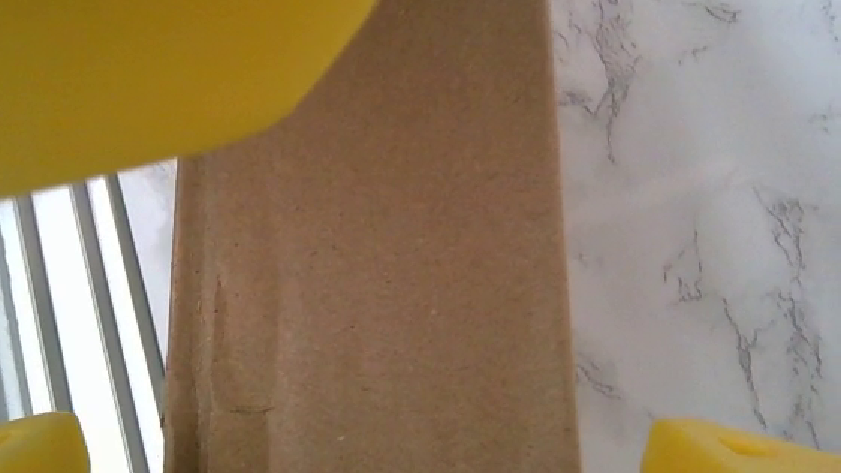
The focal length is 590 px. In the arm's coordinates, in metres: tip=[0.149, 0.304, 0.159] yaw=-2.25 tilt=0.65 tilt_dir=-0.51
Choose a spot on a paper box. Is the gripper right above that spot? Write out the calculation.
Paper box: at (377, 303)
Where the gripper would land: (365, 444)
Gap right in the image ~ 0.004 m
Gap up in the image ~ 0.021 m
Image right, in the arm's axes = (cos(yaw), sin(yaw)) = (cos(-2.25), sin(-2.25)) = (-0.628, -0.778)
Image up, in the arm's axes = (-sin(yaw), cos(yaw)) = (0.778, -0.628)
Move = gap right * image right + gap up * image up = 0.004 * (-0.628, -0.778) + 0.021 * (0.778, -0.628) = (0.014, -0.016) m
Target = tip + move = (0.149, 0.304) + (0.014, -0.016) = (0.163, 0.288) m
Length of the move = sqrt(0.014**2 + (-0.016)**2) = 0.021 m
Lined up (within 0.02 m)? 0.021 >= 0.02, so no
